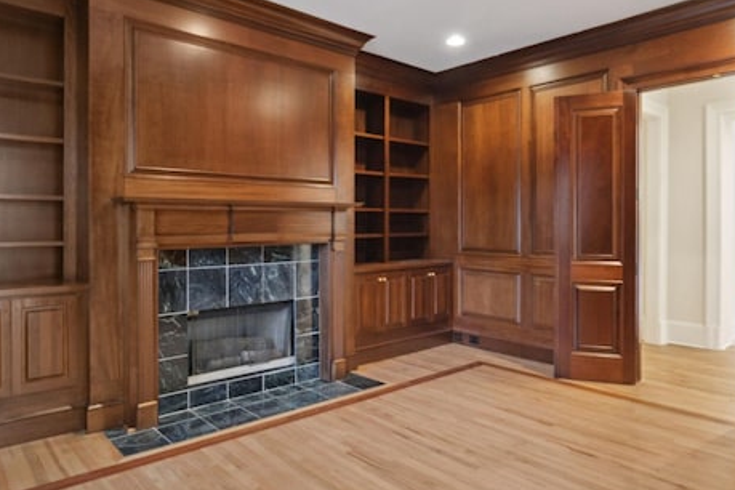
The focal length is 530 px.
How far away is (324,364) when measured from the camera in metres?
4.30

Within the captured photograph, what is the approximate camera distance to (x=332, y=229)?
4.27 metres

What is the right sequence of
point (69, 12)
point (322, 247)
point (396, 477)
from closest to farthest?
point (396, 477) → point (69, 12) → point (322, 247)

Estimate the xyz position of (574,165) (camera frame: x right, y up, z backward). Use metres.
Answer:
(1.65, 0.64, -4.30)

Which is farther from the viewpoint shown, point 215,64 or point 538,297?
point 538,297

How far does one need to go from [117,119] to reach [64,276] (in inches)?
41.7

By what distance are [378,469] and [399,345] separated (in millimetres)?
2357

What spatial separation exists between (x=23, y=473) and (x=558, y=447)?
113 inches

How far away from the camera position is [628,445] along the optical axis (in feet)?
10.2

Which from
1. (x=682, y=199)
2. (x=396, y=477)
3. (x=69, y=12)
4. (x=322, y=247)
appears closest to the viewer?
(x=396, y=477)

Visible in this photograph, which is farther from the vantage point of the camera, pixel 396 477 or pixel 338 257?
pixel 338 257

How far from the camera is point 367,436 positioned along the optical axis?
3176mm

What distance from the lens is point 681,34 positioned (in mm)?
4008

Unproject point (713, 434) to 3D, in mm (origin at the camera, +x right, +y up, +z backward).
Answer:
(2062, -1133, -3294)

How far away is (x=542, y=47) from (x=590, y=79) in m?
0.51

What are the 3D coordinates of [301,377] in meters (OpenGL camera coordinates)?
(-0.54, -1.07, -4.27)

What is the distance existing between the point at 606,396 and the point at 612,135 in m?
1.98

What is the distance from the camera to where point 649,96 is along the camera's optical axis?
17.8ft

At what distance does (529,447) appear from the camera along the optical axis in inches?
121

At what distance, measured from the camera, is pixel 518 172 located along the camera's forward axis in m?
5.09

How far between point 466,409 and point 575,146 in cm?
224

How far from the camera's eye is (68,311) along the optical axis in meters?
3.07

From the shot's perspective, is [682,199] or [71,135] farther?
[682,199]
